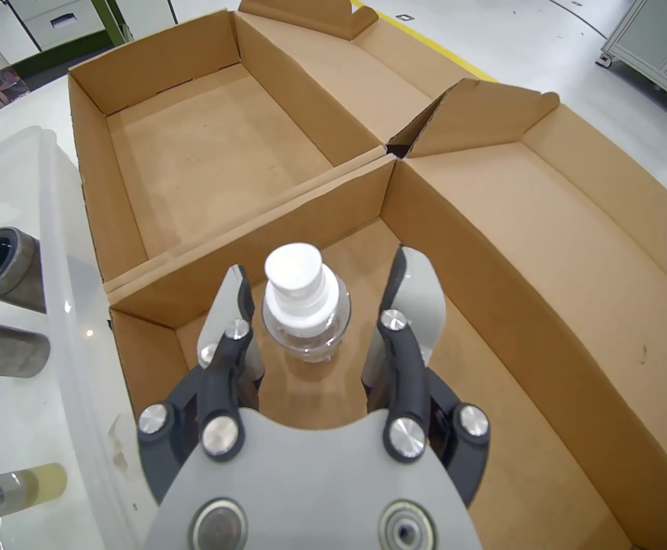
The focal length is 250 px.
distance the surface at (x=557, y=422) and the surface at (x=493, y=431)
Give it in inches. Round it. Looks like 2 inches.
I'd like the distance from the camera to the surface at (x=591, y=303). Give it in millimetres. It's 143 millimetres away.
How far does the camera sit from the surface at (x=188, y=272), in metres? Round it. It's 0.15 metres away.
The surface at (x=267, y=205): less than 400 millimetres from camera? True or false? true
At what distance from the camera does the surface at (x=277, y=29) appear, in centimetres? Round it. Depth: 29 centimetres.
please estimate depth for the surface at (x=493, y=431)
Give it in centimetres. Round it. Depth: 16 centimetres.
